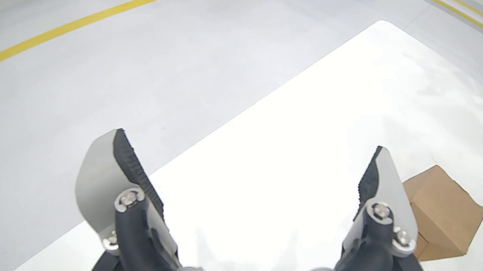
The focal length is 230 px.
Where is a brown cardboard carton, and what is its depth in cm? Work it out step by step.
Pixel: (448, 218)
Edges: (438, 166), (453, 256)
Size in the image = √((453 - 438)² + (256 - 166)²) = 91 px
Actual size ≈ 10.9 cm
Depth = focal length · actual size / size in the image = 230 · 10.9 / 91 = 27.5 cm
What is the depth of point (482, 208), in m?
0.27
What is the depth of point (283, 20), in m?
1.67
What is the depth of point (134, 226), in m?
0.07
